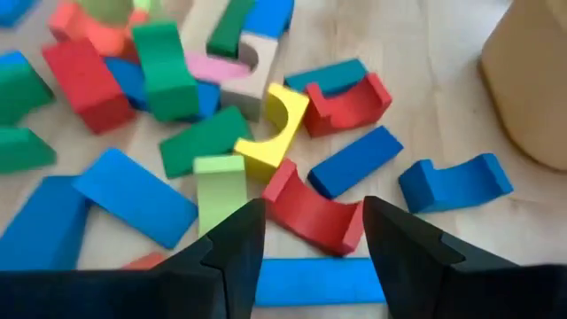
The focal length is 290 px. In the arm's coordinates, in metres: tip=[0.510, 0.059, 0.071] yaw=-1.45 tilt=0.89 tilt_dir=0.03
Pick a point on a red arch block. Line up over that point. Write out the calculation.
Red arch block: at (323, 221)
Going straight down, the gripper lands at: (289, 252)
Gap right in the picture ≈ 0.020 m
Gap up in the picture ≈ 0.018 m
Picture right, in the arm's axes = (cos(yaw), sin(yaw)) = (cos(-1.45), sin(-1.45)) = (0.121, -0.993)
Picture up, in the arm's axes = (-sin(yaw), cos(yaw)) = (0.993, 0.121)
Move = gap right × picture right + gap up × picture up = 0.020 × (0.121, -0.993) + 0.018 × (0.993, 0.121) = (0.020, -0.018) m
Target = tip + move = (0.510, 0.059) + (0.020, -0.018) = (0.530, 0.041) m
Length of the move = √(0.020² + (-0.018)²) = 0.027 m
Lined up already (within 0.02 m)? 0.027 ≥ 0.02, so no
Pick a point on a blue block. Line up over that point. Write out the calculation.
Blue block: at (120, 186)
Going straight down, the gripper lands at: (289, 252)
Gap right in the picture ≈ -0.099 m
Gap up in the picture ≈ 0.029 m
Picture right, in the arm's axes = (cos(yaw), sin(yaw)) = (cos(-1.45), sin(-1.45)) = (0.121, -0.993)
Picture up, in the arm's axes = (-sin(yaw), cos(yaw)) = (0.993, 0.121)
Move = gap right × picture right + gap up × picture up = -0.099 × (0.121, -0.993) + 0.029 × (0.993, 0.121) = (0.017, 0.102) m
Target = tip + move = (0.510, 0.059) + (0.017, 0.102) = (0.527, 0.161) m
Length of the move = √(0.017² + 0.102²) = 0.103 m
Lined up already (within 0.02 m)? 0.103 ≥ 0.02, so no
